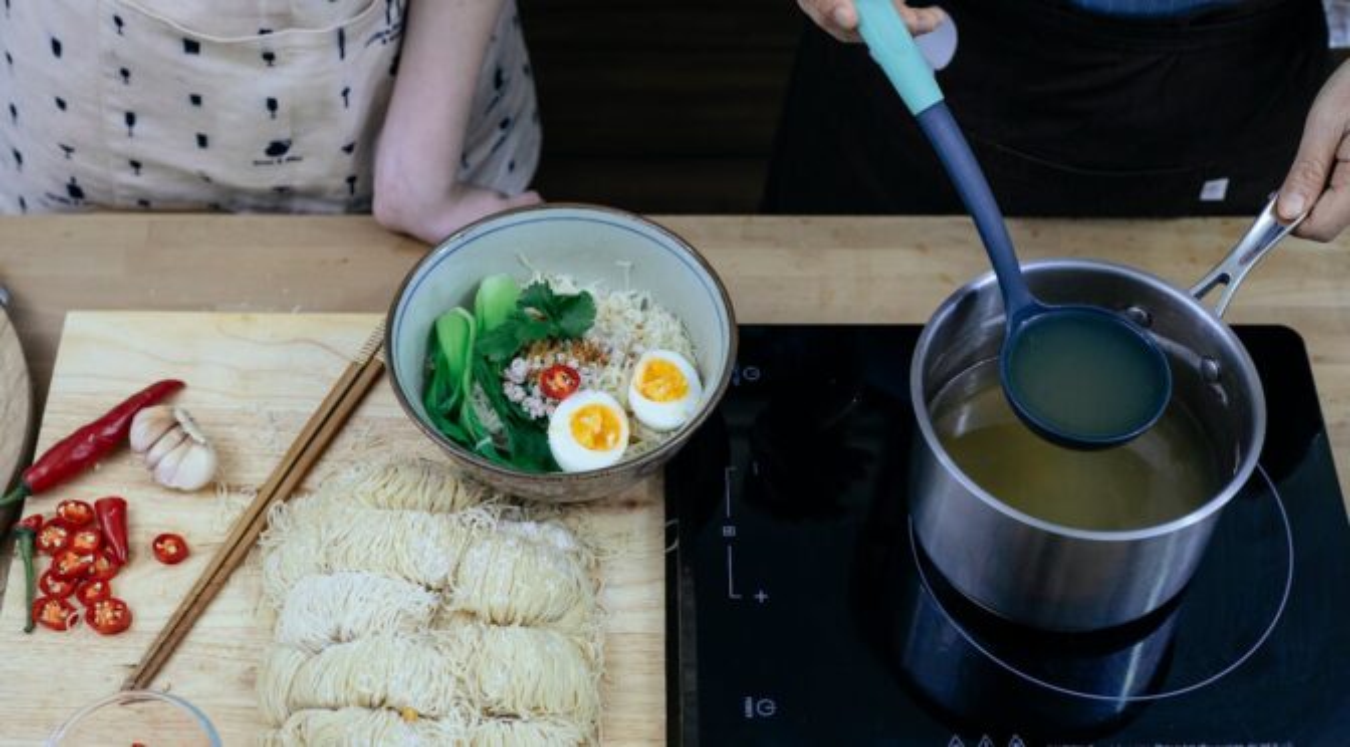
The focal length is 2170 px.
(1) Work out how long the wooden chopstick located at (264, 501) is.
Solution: 0.25 m end to end.
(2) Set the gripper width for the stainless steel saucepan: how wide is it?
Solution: It's about 0.18 m across.
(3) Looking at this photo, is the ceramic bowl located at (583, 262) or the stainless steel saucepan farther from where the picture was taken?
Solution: It would be the ceramic bowl.
